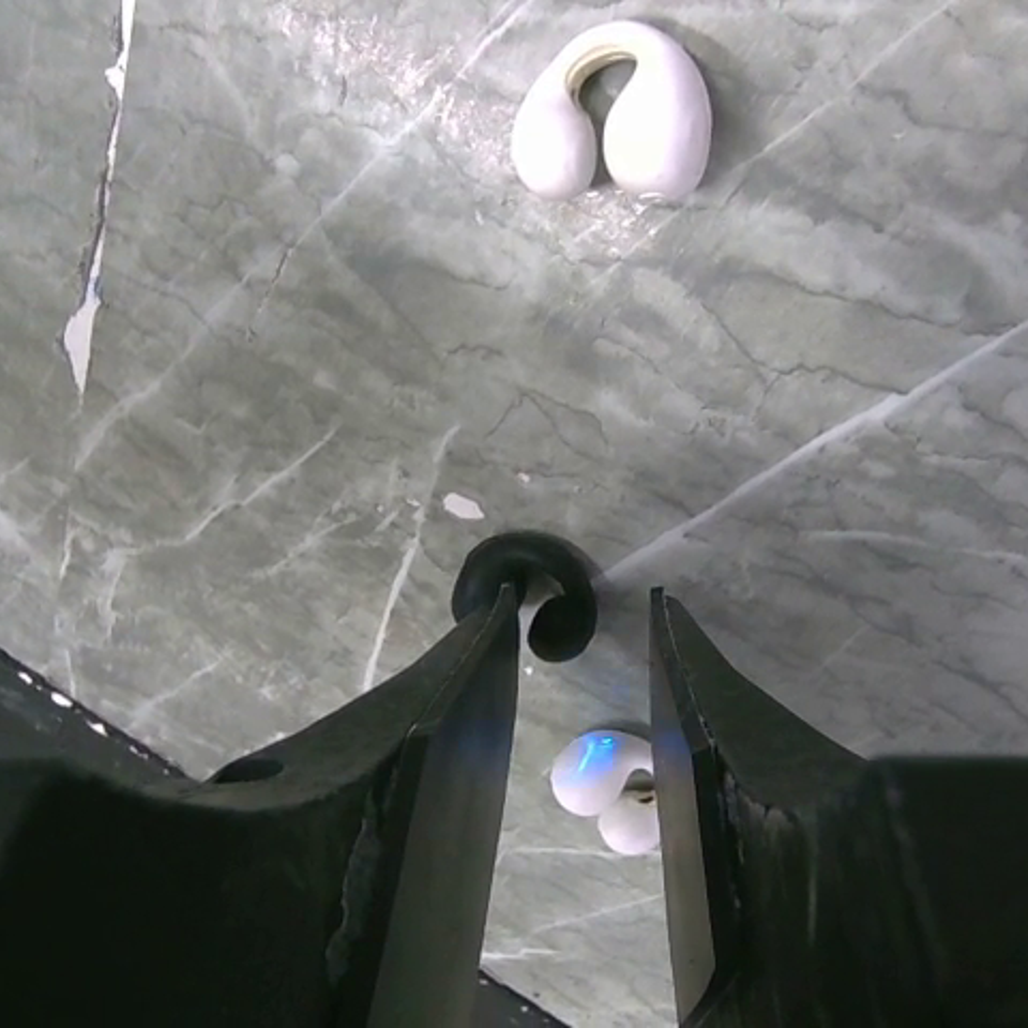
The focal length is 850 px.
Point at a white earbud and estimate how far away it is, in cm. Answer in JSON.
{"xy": [660, 116], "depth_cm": 10.6}
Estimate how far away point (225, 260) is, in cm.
15.0
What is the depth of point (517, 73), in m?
0.12
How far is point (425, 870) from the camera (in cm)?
8.4
